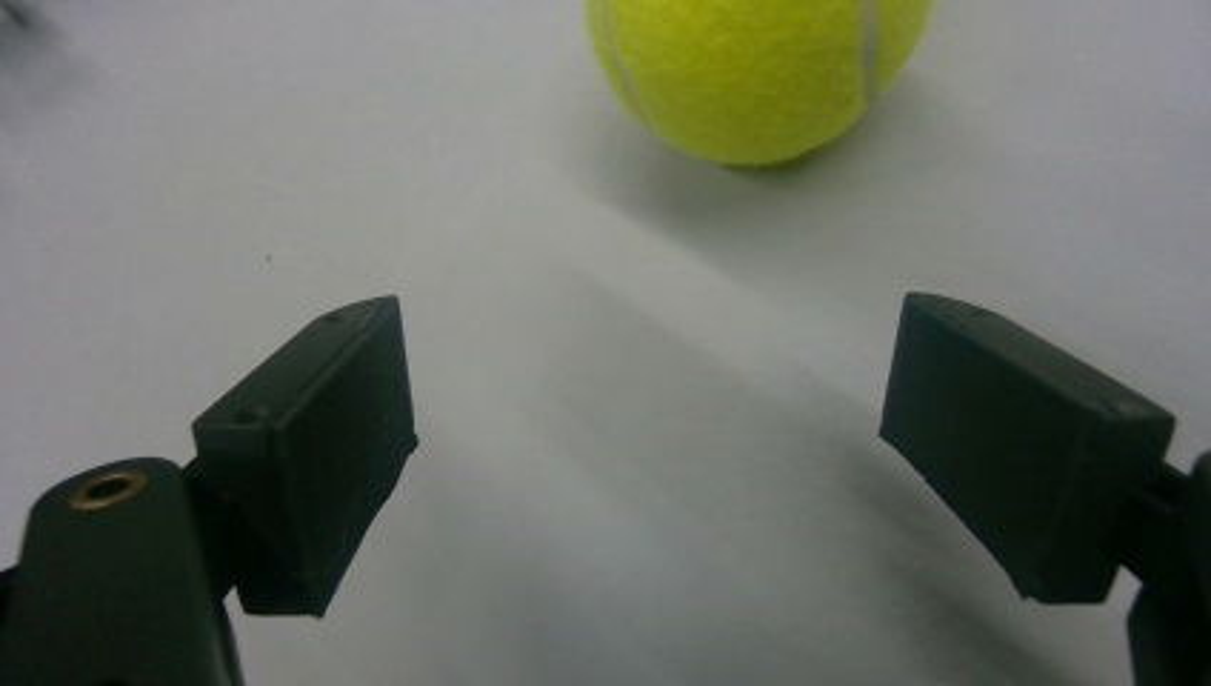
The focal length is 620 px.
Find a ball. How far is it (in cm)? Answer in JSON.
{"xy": [758, 67], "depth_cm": 10.3}
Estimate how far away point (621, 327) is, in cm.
13.8
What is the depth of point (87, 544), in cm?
5.6
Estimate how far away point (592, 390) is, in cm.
13.4
